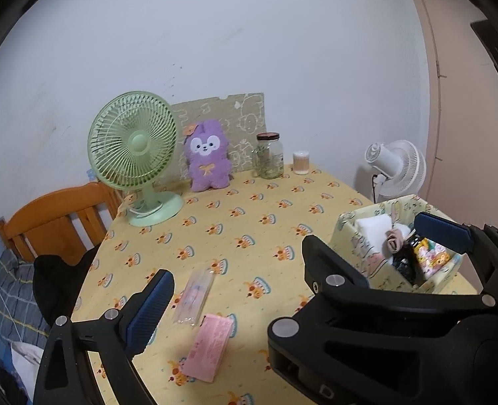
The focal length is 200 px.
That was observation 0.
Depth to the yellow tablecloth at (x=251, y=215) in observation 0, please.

46.8 cm

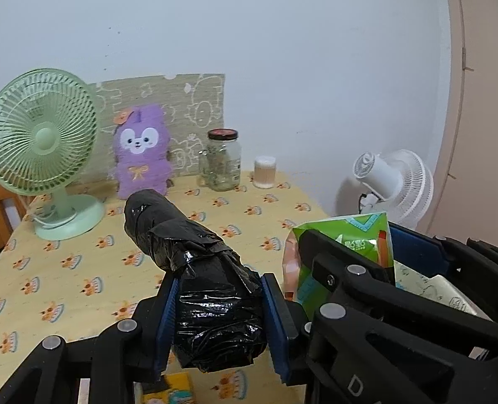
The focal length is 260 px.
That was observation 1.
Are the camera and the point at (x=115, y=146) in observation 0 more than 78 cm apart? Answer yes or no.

No

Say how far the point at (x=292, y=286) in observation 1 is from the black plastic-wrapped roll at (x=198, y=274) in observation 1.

5.5 cm

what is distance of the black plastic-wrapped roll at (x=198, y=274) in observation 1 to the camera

9.7 cm

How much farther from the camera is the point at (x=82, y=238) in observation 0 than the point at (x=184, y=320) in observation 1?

55.7 cm

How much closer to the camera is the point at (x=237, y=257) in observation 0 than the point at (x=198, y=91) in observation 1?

25.3 cm

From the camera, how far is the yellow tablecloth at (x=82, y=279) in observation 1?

32.1 cm

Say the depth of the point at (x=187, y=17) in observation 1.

49.9 cm

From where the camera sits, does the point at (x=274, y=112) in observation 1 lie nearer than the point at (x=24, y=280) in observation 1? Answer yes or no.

No

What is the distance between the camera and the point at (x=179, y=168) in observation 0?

67.4 cm

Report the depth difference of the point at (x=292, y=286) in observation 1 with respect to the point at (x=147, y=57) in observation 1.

-38.7 cm

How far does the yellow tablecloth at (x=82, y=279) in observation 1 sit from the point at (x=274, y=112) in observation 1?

61.6 cm

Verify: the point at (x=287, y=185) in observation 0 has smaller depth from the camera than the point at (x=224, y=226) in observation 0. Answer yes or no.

No

